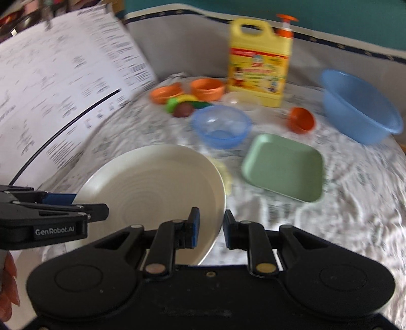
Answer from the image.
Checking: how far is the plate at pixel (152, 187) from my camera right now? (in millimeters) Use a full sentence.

The plate at pixel (152, 187) lies at roughly 186 mm from the camera.

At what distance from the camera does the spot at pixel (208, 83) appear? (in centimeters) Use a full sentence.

Measured from the camera, the spot at pixel (208, 83) is 51.3 cm away.

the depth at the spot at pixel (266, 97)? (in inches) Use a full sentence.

From the viewpoint of this photo, the spot at pixel (266, 97) is 17.6 in away.

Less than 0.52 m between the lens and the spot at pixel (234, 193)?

Yes

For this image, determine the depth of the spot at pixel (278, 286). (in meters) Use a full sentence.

The distance from the camera to the spot at pixel (278, 286) is 0.047 m.

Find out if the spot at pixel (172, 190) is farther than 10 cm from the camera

Yes

